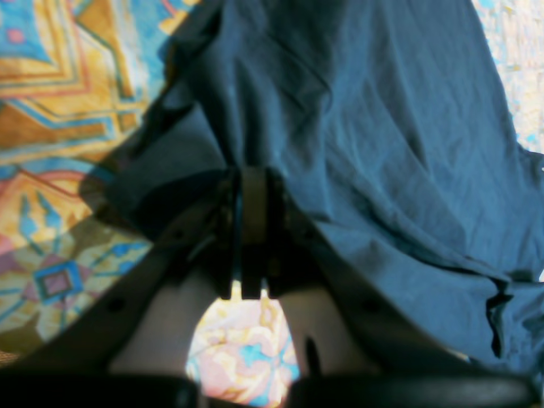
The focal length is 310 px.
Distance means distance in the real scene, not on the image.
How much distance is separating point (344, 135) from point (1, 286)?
0.17 m

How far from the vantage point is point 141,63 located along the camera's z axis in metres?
0.12

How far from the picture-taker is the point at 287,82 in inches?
6.06

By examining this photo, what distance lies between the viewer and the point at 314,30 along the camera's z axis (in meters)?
0.16

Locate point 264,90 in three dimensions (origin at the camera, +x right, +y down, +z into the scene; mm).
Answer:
(-4, -53, 145)

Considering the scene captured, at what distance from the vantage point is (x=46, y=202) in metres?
0.10

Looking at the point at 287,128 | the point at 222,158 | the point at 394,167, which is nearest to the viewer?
the point at 222,158

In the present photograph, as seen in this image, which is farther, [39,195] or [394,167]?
[394,167]

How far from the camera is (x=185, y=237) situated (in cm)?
8.3

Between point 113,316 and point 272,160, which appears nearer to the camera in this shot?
point 113,316

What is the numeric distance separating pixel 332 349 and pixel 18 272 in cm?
10.1

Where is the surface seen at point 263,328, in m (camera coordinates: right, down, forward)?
(-0.005, 0.066, 0.163)

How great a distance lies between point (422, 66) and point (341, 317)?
9.32 inches

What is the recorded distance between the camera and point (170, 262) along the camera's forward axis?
0.07 meters

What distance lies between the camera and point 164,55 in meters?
0.12

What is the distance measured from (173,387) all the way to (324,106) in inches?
6.00

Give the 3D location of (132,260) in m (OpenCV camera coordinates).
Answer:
(-0.055, 0.022, 0.118)

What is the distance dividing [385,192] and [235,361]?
0.14 metres

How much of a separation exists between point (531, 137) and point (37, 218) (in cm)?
61.1

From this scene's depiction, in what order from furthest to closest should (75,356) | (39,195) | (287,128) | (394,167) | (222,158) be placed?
(394,167) → (287,128) → (222,158) → (39,195) → (75,356)

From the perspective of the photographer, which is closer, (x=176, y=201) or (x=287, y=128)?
(x=176, y=201)

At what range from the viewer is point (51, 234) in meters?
0.10

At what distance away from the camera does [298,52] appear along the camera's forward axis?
156 millimetres
